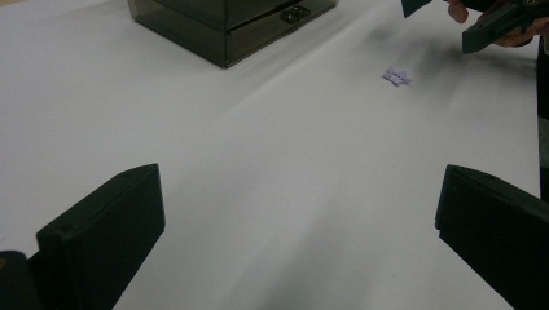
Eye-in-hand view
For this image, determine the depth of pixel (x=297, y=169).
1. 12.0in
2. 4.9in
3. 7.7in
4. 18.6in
3
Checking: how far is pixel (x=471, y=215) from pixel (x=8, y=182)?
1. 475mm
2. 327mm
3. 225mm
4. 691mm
3
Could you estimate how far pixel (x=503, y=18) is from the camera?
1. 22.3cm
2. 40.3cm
1
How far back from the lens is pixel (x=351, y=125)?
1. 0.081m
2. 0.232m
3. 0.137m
2
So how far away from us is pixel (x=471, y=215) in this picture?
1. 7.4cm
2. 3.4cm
1
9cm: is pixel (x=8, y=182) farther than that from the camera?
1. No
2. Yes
2
